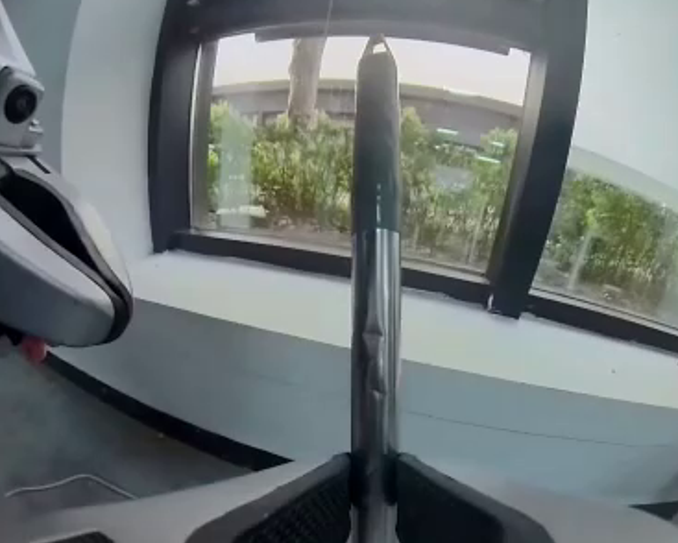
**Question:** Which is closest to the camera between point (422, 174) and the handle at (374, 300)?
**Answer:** The handle at (374, 300).

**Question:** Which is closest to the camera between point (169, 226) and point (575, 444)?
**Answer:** Point (575, 444).

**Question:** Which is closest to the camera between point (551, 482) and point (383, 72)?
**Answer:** Point (383, 72).

